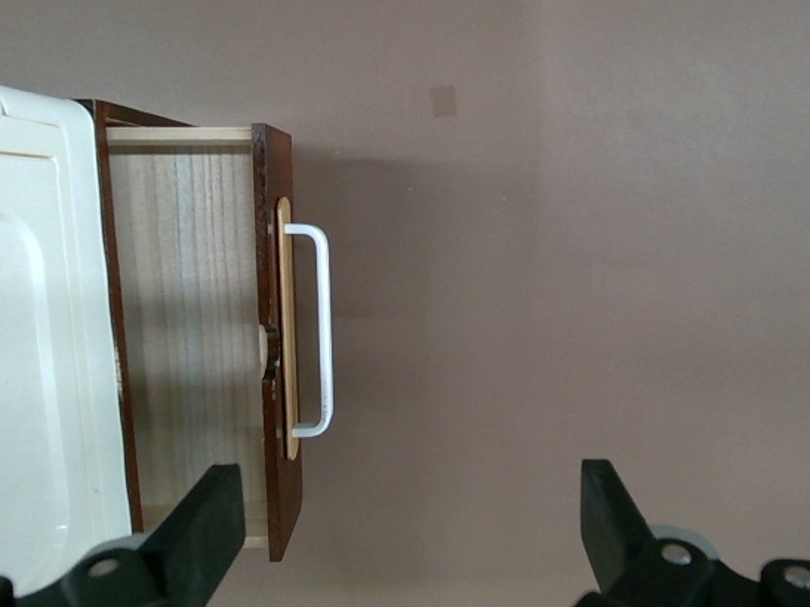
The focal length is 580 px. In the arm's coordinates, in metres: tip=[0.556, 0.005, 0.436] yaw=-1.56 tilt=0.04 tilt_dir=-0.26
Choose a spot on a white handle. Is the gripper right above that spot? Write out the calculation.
White handle: at (305, 430)
Going straight down, the gripper lands at: (431, 258)
Gap right in the image ≈ -0.097 m
Gap up in the image ≈ -0.115 m
Image right, in the arm's axes = (cos(yaw), sin(yaw)) = (cos(-1.56), sin(-1.56)) = (0.011, -1.000)
Image up, in the arm's axes = (-sin(yaw), cos(yaw)) = (1.000, 0.011)
Move = gap right * image right + gap up * image up = -0.097 * (0.011, -1.000) + (-0.115) * (1.000, 0.011) = (-0.116, 0.096) m
Goal = tip + move = (0.556, 0.005) + (-0.116, 0.096) = (0.440, 0.101) m
Length of the move = sqrt((-0.116)^2 + 0.096^2) = 0.151 m
Lined up (within 0.02 m)? 0.151 >= 0.02, so no
